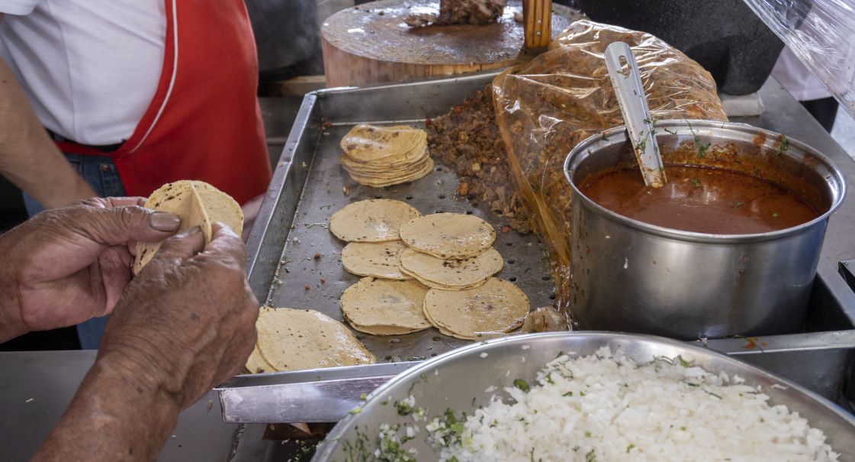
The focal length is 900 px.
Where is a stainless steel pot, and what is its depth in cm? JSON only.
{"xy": [698, 262], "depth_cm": 77.0}
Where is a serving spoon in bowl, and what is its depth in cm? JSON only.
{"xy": [634, 111], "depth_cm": 89.4}
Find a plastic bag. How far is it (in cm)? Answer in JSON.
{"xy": [582, 113], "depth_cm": 117.2}
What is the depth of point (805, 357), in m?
0.825
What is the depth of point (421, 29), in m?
1.754
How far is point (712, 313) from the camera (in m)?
0.800
